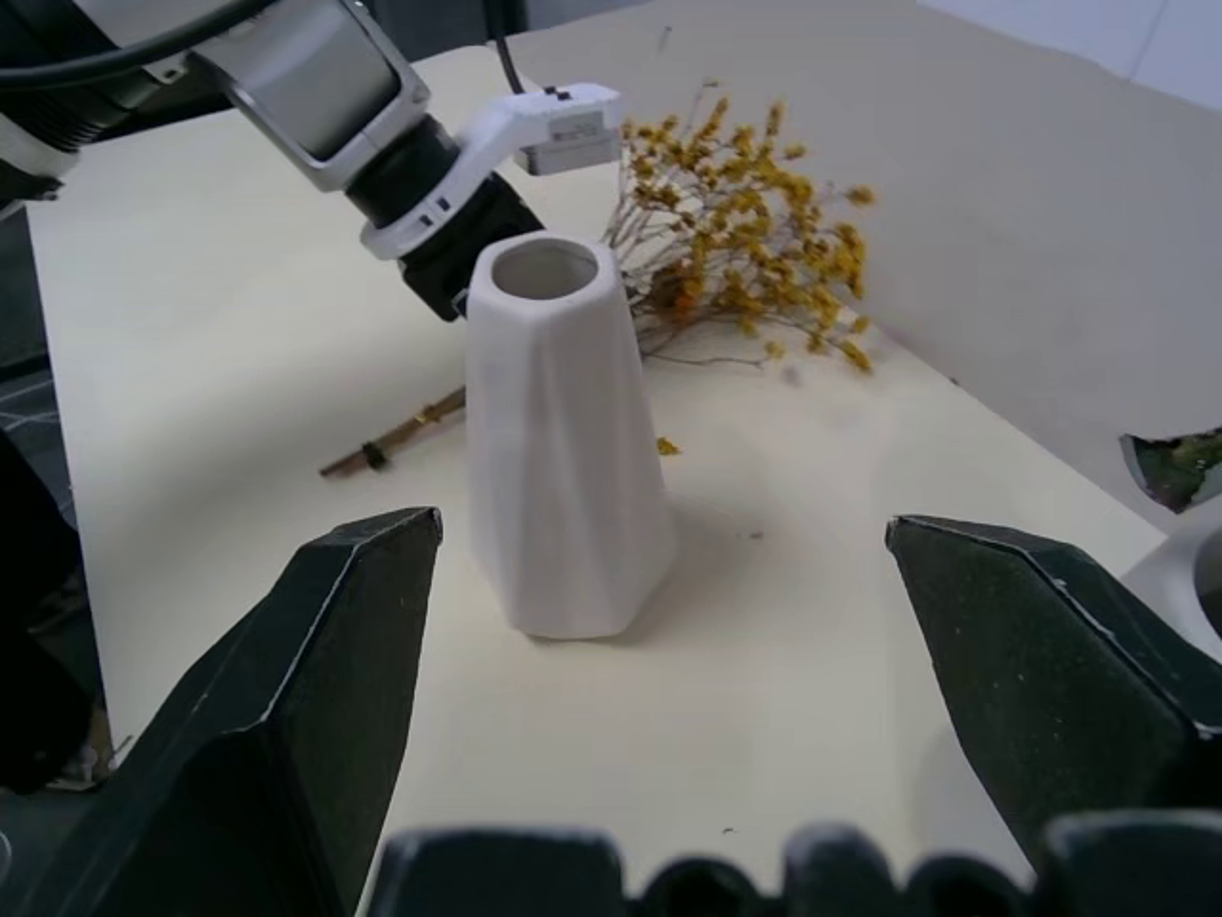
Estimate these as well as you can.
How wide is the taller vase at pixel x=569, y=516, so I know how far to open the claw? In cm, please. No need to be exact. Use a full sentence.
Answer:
The estimated width of the taller vase at pixel x=569, y=516 is 6 centimetres.
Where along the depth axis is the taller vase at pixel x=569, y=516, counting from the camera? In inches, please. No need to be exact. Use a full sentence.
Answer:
The depth of the taller vase at pixel x=569, y=516 is 10 inches.
